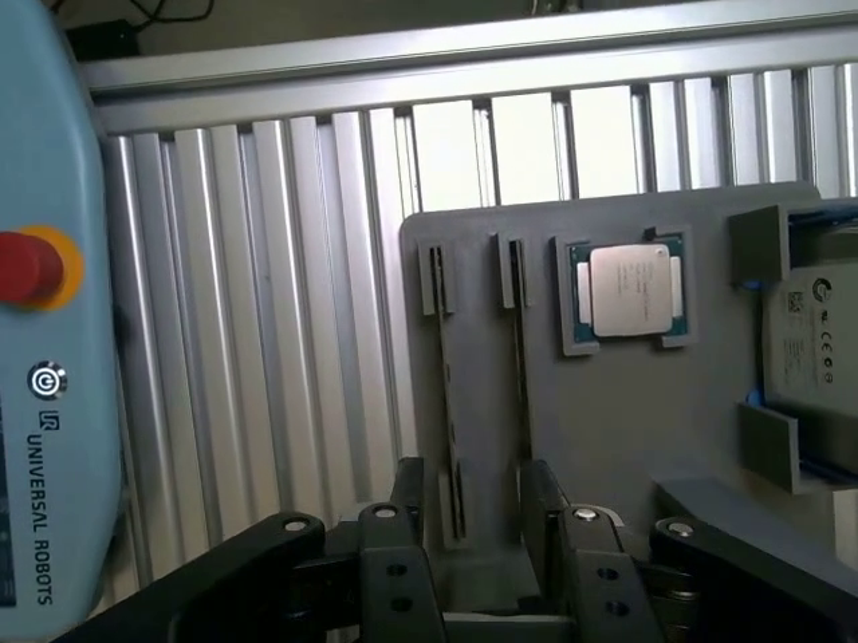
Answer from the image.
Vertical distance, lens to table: 27.1 centimeters
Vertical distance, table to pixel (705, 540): 17.5 centimeters
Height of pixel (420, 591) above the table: 19.4 centimeters
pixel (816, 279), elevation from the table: 5.1 centimeters
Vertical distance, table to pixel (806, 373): 4.3 centimeters
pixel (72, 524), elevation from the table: 4.0 centimeters
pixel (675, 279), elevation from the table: 2.2 centimeters
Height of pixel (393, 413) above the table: 0.0 centimeters
